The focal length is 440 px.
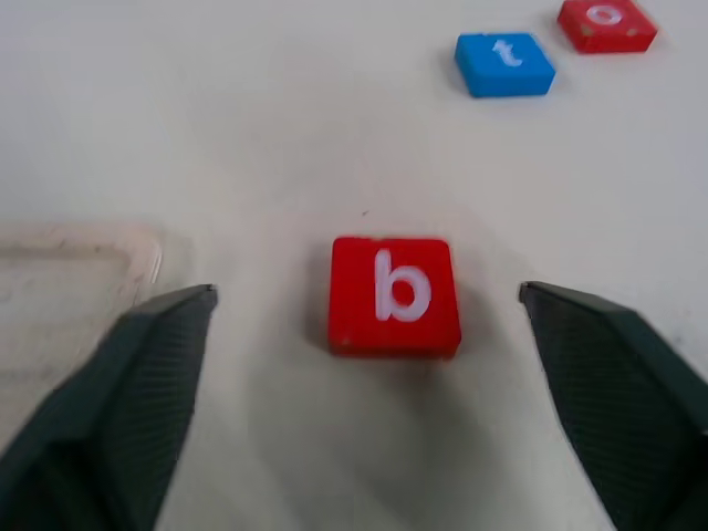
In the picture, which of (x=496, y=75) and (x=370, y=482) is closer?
(x=370, y=482)

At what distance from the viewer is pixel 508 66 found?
0.164m

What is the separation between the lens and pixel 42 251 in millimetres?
124

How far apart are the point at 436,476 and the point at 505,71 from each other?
0.143m

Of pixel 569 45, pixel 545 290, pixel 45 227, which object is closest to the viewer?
pixel 545 290

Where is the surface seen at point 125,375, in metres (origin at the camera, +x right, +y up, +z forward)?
(-0.031, -0.016, 0.061)

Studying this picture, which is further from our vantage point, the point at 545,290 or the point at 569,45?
the point at 569,45

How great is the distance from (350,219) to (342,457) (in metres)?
0.068

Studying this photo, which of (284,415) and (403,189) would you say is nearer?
(284,415)

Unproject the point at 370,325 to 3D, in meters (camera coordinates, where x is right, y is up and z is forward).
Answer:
(0.005, -0.015, 0.106)

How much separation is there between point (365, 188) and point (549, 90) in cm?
9.0

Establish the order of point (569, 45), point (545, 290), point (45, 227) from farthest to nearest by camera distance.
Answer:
point (569, 45)
point (45, 227)
point (545, 290)

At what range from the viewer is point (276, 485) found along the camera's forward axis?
0.307 ft

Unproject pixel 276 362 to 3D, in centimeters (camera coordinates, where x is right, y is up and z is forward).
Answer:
(-1.8, -2.4, 10.9)

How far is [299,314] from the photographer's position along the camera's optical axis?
11.6cm

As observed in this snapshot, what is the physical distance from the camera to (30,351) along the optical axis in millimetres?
110

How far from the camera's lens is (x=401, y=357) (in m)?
0.108

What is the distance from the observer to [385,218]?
0.438 feet

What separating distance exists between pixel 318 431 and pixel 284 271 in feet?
0.147

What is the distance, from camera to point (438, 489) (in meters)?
0.093

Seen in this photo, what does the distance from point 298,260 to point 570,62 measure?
5.75 inches

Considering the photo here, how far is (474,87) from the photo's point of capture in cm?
16.6

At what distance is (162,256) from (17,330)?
41 millimetres
